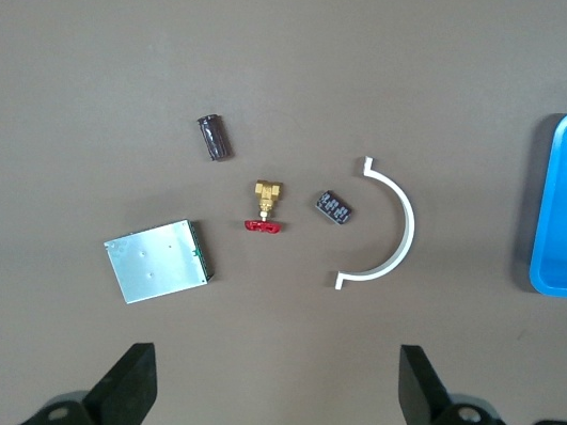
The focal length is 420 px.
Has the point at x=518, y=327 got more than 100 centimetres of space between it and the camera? no
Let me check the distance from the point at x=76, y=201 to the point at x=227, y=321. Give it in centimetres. 29.6 centimetres
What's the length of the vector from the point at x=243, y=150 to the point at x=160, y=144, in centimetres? 12.3 centimetres
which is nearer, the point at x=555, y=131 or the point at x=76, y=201 the point at x=555, y=131
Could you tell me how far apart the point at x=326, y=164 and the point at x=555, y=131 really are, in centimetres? 31.4 centimetres
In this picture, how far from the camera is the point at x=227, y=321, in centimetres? 65.4 centimetres
